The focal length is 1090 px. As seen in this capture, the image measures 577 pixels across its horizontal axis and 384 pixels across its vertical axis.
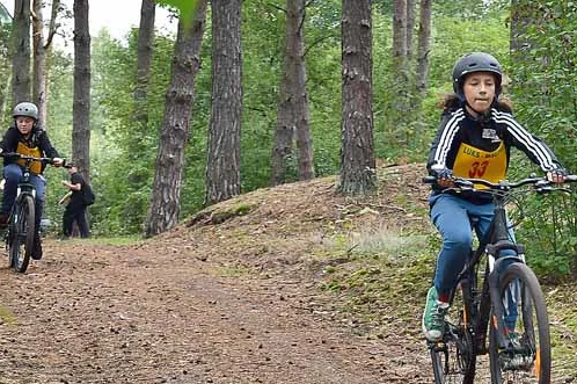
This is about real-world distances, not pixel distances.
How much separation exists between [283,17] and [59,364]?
74.3ft

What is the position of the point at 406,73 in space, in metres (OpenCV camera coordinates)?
(2.82, -2.84, 26.23)

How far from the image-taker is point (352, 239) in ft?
45.7

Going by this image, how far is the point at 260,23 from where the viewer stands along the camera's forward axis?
2951cm

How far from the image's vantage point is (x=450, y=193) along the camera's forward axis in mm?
6592

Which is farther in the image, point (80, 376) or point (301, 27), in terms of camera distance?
point (301, 27)

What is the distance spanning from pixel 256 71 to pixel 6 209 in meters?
16.2

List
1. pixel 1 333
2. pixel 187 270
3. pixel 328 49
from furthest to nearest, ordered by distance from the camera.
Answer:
pixel 328 49 > pixel 187 270 > pixel 1 333

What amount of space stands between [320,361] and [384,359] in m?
0.59

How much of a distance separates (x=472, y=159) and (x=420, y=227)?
26.2ft

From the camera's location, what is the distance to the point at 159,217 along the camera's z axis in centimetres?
2087

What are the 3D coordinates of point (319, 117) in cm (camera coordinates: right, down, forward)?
(86, -208, 3059)

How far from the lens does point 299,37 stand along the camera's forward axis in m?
25.8

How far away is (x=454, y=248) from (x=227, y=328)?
3609 mm

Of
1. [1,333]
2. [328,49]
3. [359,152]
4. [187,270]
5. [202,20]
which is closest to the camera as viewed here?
[1,333]

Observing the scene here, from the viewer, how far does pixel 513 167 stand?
10545 mm

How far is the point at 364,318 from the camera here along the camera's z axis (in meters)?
10.4

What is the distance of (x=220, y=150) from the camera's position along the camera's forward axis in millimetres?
20832

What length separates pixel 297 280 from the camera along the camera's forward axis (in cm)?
1276

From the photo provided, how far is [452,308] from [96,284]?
5.95m

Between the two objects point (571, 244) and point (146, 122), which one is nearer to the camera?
point (571, 244)

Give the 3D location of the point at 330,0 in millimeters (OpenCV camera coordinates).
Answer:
(1927, -8707, 49603)
